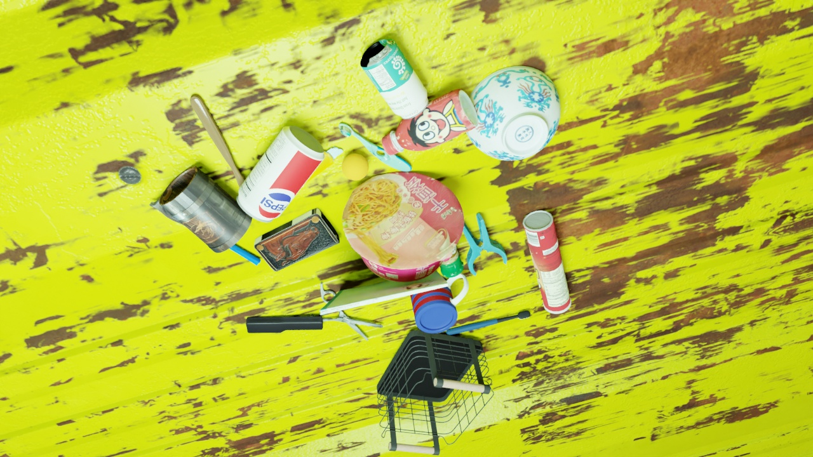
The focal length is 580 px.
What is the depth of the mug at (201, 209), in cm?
86.3
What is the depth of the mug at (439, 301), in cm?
103.5
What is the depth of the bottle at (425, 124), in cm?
82.6
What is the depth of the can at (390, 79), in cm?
78.1
